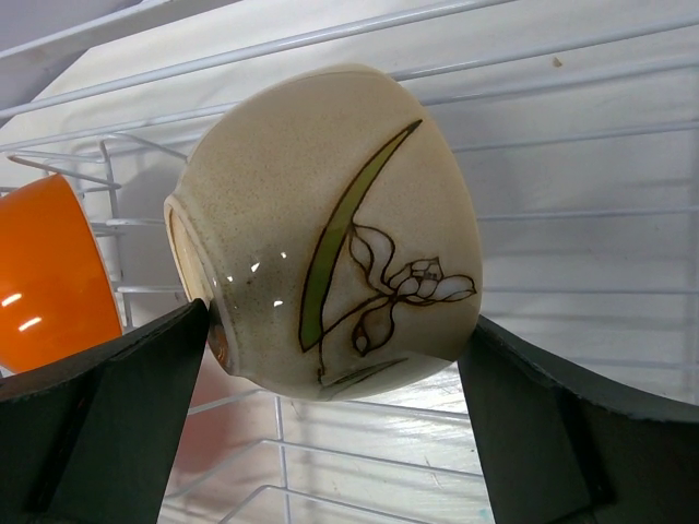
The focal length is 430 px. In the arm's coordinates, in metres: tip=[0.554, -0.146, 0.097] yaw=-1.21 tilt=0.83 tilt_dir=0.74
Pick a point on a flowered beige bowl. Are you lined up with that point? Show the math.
Flowered beige bowl: at (321, 221)
Where the gripper would land if it went straight down: (330, 315)
Offset right in the picture: about 0.015 m (as if seen from straight overhead; perspective puts the point's pixel left of the landing spot)
Offset up in the picture: about 0.034 m
Picture right, in the arm's axes = (cos(yaw), sin(yaw)) = (cos(-1.21), sin(-1.21)) = (0.353, -0.936)
Picture up, in the arm's axes = (-sin(yaw), cos(yaw)) = (0.936, 0.353)
Move = offset right * picture right + offset up * picture up = 0.015 * (0.353, -0.936) + 0.034 * (0.936, 0.353) = (0.037, -0.002) m
Target = tip + move = (0.554, -0.146) + (0.037, -0.002) = (0.591, -0.148) m
Length of the move = sqrt(0.037^2 + (-0.002)^2) = 0.037 m
Lined up (within 0.02 m)? 0.037 >= 0.02, so no
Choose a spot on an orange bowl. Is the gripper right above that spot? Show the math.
Orange bowl: at (59, 311)
Where the gripper would land if it went straight down: (330, 315)
Offset right in the picture: about -0.131 m
Offset up in the picture: about -0.009 m
Picture right, in the arm's axes = (cos(yaw), sin(yaw)) = (cos(-1.21), sin(-1.21)) = (0.353, -0.936)
Picture up, in the arm's axes = (-sin(yaw), cos(yaw)) = (0.936, 0.353)
Move = offset right * picture right + offset up * picture up = -0.131 * (0.353, -0.936) + (-0.009) * (0.936, 0.353) = (-0.055, 0.119) m
Target = tip + move = (0.554, -0.146) + (-0.055, 0.119) = (0.499, -0.027) m
Length of the move = sqrt((-0.055)^2 + 0.119^2) = 0.131 m
Lined up (within 0.02 m)? 0.131 >= 0.02, so no
